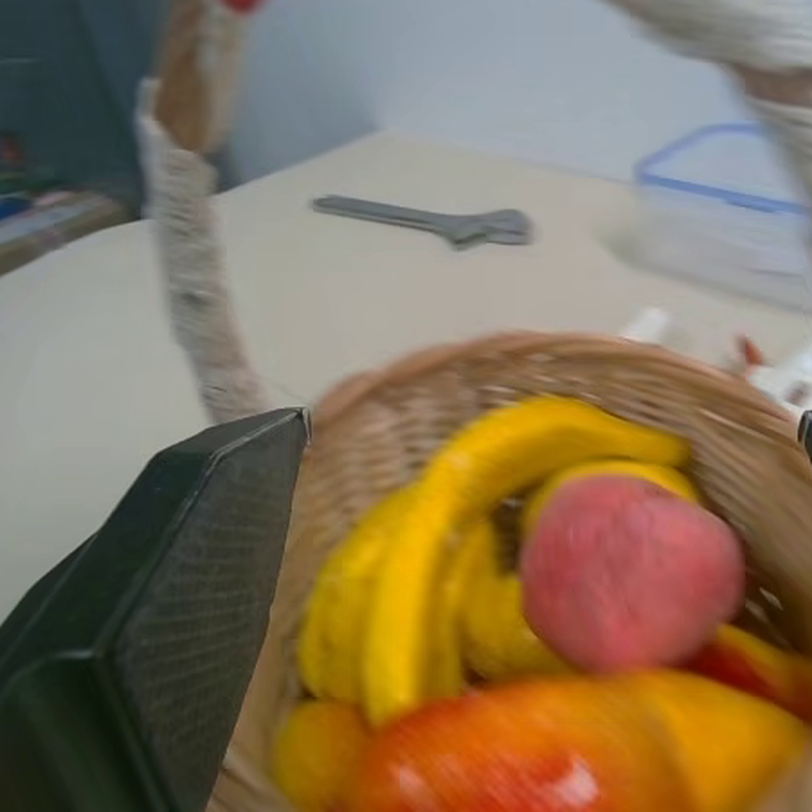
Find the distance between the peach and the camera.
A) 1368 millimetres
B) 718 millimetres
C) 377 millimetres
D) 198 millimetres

D) 198 millimetres

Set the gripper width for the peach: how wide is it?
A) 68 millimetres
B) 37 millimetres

A) 68 millimetres

